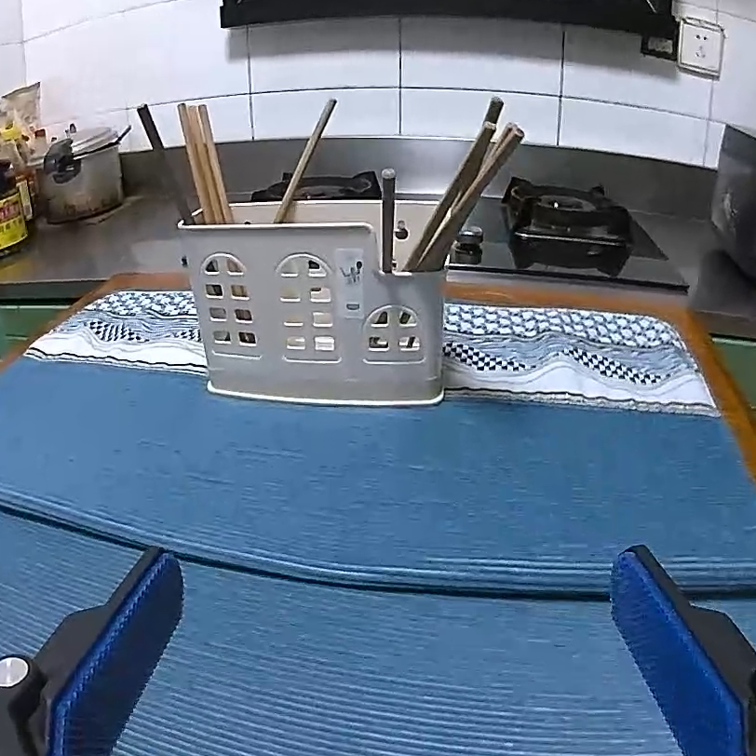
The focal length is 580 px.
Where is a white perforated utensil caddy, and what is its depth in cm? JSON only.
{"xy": [298, 312], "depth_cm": 40.2}
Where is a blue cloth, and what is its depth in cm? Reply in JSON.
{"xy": [474, 492], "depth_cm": 35.3}
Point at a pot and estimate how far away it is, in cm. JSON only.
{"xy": [80, 168], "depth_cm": 101.4}
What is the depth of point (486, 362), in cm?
49.2
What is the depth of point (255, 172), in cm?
116.3
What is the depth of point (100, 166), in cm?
105.4
